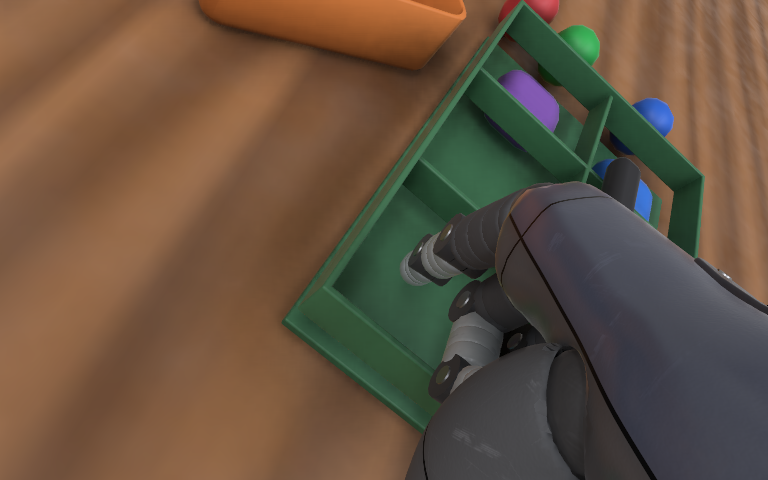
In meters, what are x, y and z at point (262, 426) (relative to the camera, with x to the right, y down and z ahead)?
(-0.042, 0.065, 0.200)

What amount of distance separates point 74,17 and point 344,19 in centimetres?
11.8

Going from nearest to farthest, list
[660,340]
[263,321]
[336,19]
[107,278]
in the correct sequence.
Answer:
[660,340], [107,278], [263,321], [336,19]

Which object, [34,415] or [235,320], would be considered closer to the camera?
[34,415]

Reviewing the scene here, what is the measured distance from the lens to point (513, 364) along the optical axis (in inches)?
3.95

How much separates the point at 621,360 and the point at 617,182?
9.41 inches

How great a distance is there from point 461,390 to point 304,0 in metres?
0.216

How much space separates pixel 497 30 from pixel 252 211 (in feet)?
0.658

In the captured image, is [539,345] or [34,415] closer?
[539,345]

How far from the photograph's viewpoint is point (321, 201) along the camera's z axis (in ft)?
0.841

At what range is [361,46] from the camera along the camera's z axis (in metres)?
0.301

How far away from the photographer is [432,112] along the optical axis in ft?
1.052

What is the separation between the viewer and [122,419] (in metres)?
0.178

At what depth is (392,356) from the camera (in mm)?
201

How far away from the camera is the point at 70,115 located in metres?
0.213

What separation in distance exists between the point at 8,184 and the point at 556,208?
0.577 feet

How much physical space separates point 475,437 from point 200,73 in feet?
0.692

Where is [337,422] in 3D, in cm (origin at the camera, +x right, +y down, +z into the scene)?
(-1.7, 6.8, 21.4)

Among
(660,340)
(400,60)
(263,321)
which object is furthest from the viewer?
(400,60)

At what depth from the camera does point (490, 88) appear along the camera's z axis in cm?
31.1

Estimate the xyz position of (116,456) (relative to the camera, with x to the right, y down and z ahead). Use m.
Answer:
(-0.080, 0.065, 0.173)

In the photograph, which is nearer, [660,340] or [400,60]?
[660,340]

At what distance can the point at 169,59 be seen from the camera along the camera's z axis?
0.247 m
